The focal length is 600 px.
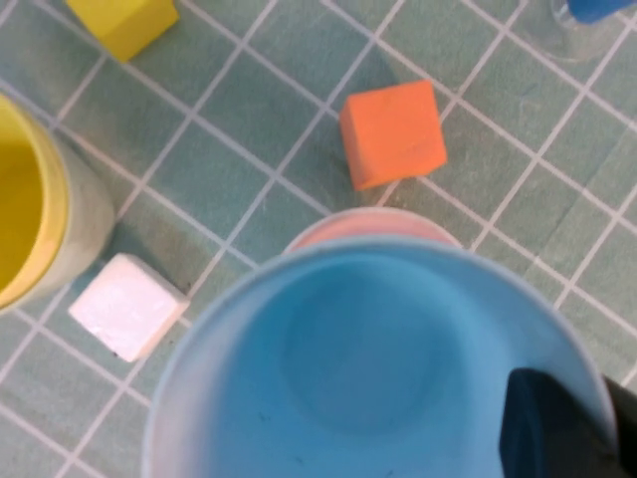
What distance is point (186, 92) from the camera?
0.275 m

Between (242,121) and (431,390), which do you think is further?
(242,121)

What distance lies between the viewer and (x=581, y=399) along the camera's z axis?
98mm

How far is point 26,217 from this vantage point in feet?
0.857

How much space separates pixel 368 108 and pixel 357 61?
45 mm

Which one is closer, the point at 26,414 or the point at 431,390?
the point at 431,390

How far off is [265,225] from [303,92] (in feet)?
0.210

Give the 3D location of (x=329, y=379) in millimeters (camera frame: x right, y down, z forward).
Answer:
(5, 38, 170)

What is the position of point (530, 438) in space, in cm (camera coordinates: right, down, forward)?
(3.4, 3.0, 9.3)

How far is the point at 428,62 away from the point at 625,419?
219 mm

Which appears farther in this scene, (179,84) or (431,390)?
(179,84)

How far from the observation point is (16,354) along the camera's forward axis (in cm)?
26.9

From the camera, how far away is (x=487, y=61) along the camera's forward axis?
0.284m

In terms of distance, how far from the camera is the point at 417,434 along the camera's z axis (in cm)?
15.8

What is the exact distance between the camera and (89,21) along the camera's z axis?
24.1 cm

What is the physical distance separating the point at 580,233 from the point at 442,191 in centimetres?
7.0

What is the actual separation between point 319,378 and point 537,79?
0.195 m

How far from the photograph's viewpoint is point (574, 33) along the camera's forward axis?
286 mm

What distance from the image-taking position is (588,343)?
28.8 centimetres

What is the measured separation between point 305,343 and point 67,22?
0.644 ft

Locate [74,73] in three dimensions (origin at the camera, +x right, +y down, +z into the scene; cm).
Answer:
(-10.6, -7.8, 27.3)
